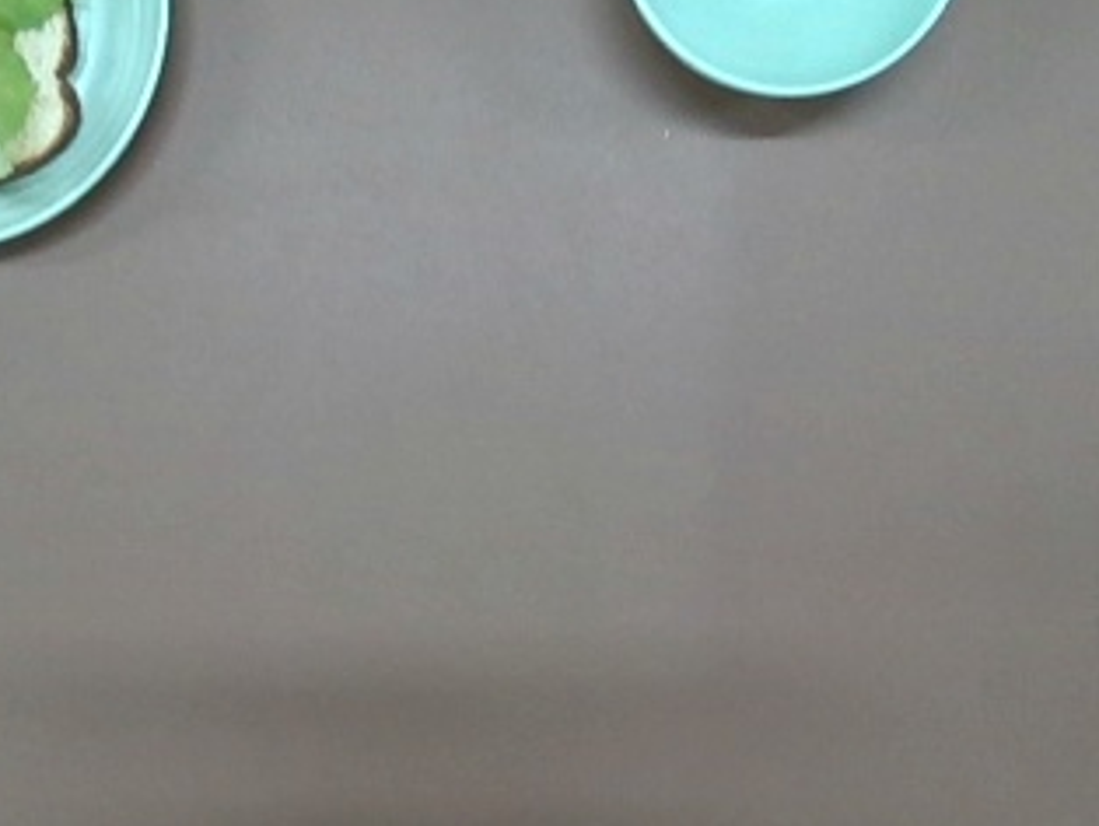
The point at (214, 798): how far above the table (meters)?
0.000 metres
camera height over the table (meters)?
0.577 metres
